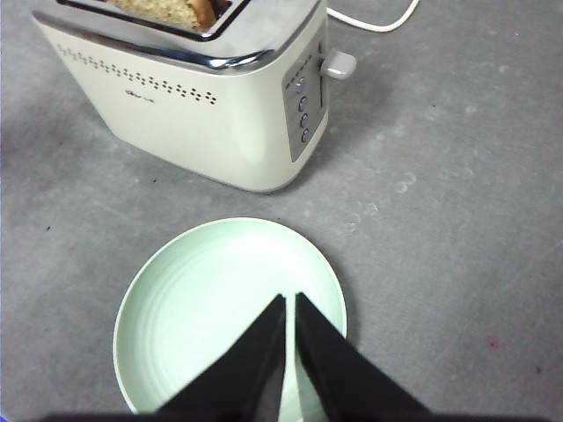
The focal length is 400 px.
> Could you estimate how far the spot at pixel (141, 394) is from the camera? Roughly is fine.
around 33 centimetres
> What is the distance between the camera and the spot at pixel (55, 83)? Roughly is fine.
around 56 centimetres
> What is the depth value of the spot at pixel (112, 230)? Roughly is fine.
around 43 centimetres
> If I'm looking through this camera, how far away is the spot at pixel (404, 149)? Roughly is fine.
around 45 centimetres
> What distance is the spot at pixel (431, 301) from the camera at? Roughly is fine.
around 36 centimetres
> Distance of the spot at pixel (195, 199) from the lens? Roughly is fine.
around 44 centimetres
